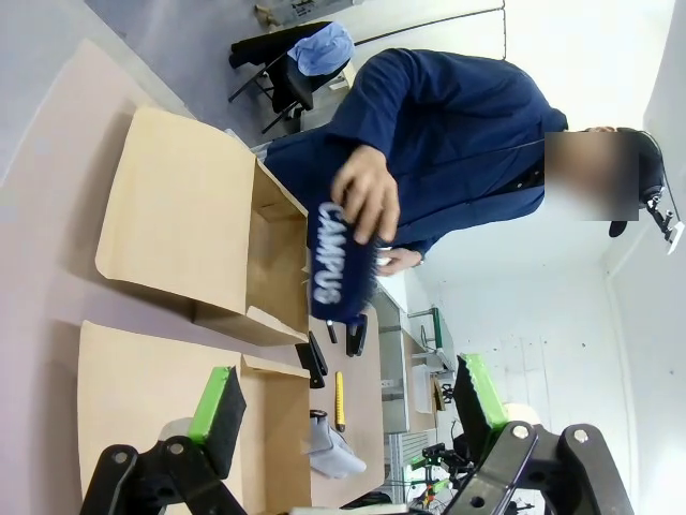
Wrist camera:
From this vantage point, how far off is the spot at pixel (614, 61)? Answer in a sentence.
Measured from the camera, the spot at pixel (614, 61) is 7 ft away.

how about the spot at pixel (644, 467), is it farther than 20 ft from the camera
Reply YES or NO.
NO

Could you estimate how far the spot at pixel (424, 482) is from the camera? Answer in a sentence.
Relative to the camera, the spot at pixel (424, 482) sits at a depth of 7 ft.

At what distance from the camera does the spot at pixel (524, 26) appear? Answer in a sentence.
In this image, the depth of the spot at pixel (524, 26) is roughly 7 ft.

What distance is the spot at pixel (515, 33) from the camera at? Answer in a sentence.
The picture puts the spot at pixel (515, 33) at a depth of 7 ft.

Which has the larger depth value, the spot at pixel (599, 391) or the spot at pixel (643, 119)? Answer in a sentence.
Of the spot at pixel (599, 391) and the spot at pixel (643, 119), the more remote from the camera is the spot at pixel (599, 391).

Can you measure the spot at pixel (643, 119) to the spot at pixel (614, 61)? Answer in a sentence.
The distance separating the spot at pixel (643, 119) and the spot at pixel (614, 61) is roughly 2 ft.

